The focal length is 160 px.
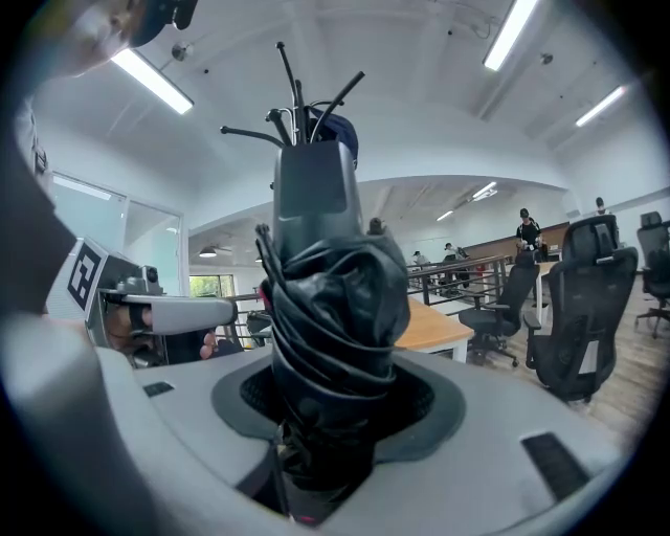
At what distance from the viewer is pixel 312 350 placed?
0.06 m

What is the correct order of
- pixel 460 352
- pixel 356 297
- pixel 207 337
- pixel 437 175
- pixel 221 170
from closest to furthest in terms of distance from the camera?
pixel 356 297 < pixel 207 337 < pixel 460 352 < pixel 437 175 < pixel 221 170

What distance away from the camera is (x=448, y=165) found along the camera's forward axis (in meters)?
1.65

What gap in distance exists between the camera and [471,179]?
5.557 feet

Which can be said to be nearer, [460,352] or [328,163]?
[328,163]

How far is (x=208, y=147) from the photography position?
1826mm

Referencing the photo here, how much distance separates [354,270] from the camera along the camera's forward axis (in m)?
0.06

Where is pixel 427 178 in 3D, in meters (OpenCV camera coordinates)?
(1.198, -1.142, 1.749)

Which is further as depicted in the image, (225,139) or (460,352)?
(225,139)

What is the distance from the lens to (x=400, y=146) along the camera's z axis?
1702mm

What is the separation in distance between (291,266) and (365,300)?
35 mm

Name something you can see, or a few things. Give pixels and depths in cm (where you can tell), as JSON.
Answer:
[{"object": "rolled umbrella", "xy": [335, 303], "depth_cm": 6.0}, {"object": "black chair", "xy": [582, 303]}, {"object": "table", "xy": [432, 326], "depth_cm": 75.1}, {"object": "coat rack", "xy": [300, 99]}]

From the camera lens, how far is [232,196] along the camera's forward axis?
79.68 inches

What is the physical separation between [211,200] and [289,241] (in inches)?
118.95

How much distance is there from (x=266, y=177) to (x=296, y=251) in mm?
2409

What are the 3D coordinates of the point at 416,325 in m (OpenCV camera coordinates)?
(0.459, 0.344, 0.821)

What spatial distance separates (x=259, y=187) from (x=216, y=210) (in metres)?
0.87

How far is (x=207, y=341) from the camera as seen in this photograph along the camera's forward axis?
128mm
